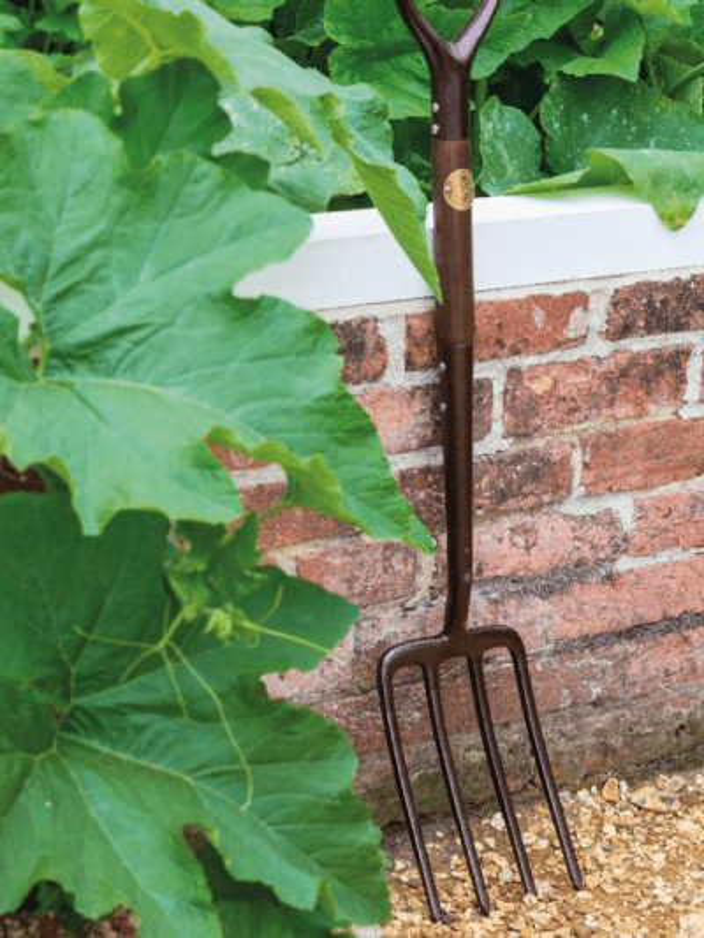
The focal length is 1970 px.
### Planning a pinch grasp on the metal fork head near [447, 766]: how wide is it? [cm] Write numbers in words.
fifteen centimetres

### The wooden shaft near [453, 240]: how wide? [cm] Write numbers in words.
three centimetres

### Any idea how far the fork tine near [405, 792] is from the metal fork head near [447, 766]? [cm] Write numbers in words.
six centimetres

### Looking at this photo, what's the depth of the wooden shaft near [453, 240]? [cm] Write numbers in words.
one hundred eighty-five centimetres

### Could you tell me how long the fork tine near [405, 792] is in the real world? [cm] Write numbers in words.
twenty-six centimetres

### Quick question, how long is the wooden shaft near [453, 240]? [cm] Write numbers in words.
nineteen centimetres

